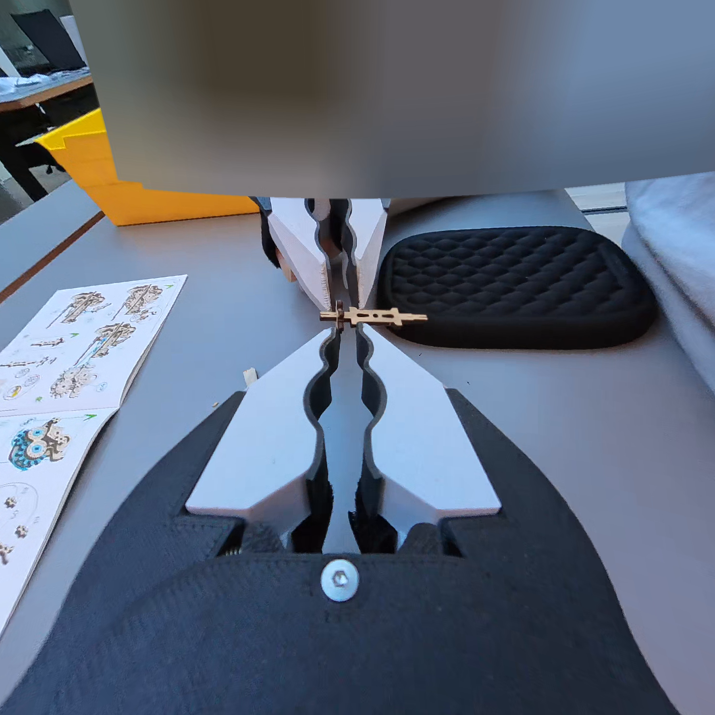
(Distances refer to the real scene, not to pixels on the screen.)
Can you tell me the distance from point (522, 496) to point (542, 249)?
0.242 metres

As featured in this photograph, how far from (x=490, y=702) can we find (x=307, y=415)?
61 mm

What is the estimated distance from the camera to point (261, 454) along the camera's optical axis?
7.5cm

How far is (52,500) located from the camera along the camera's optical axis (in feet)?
0.572

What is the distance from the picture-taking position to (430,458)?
75 millimetres

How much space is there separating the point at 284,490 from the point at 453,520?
0.114 feet

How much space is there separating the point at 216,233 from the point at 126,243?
11.5cm

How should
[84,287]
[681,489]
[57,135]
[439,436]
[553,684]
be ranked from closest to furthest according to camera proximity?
[553,684], [439,436], [681,489], [84,287], [57,135]

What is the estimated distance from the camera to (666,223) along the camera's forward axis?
197 mm

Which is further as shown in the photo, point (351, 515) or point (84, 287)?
point (84, 287)

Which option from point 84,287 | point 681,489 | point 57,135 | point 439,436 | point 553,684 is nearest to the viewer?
point 553,684

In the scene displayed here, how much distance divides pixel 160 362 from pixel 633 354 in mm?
326

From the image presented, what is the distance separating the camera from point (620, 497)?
0.503ft

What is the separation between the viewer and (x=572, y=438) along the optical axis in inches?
6.83

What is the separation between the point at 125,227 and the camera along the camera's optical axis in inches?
16.01

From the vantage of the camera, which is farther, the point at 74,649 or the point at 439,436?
the point at 439,436

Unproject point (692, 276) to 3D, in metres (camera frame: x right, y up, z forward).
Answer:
(0.183, 0.044, 0.180)

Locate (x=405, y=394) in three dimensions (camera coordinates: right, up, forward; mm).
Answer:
(14, -11, 94)

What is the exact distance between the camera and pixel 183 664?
42mm

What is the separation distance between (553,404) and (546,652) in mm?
169

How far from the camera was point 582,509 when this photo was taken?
0.497 ft

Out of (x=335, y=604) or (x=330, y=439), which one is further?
(x=330, y=439)

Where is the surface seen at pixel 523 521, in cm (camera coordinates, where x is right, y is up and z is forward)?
(3.2, -3.2, 6.2)
